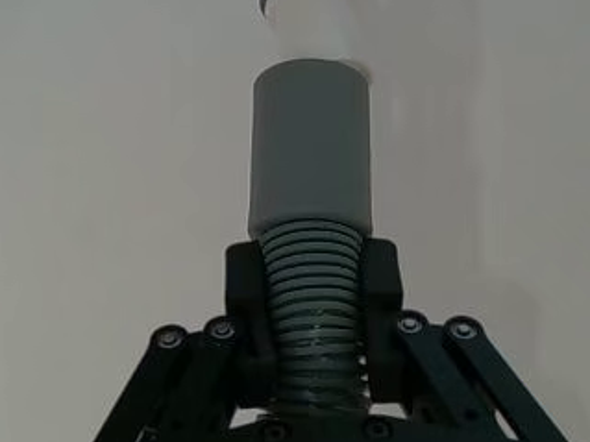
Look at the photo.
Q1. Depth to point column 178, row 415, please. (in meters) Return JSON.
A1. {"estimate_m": 0.13}

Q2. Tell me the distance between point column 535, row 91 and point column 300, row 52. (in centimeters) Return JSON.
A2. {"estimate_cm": 23}

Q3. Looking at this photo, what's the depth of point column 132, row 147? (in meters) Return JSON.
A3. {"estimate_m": 0.30}

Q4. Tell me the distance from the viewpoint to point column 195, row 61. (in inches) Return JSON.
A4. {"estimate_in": 12}

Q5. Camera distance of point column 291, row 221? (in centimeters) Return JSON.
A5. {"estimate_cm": 16}

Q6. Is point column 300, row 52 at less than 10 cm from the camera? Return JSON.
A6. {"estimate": false}

